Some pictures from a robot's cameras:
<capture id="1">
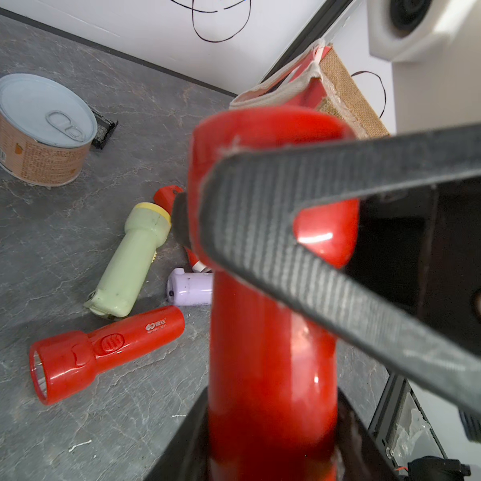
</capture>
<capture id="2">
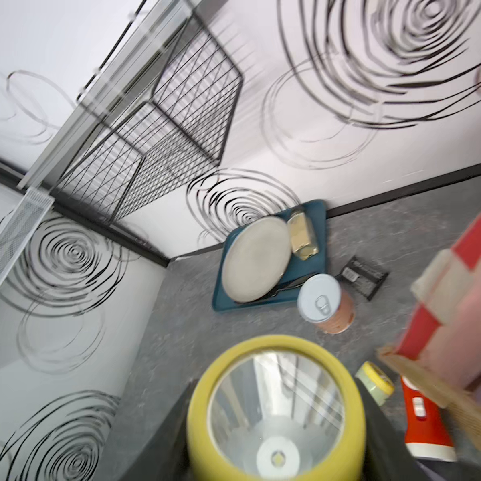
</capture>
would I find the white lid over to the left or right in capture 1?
left
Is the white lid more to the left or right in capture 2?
right
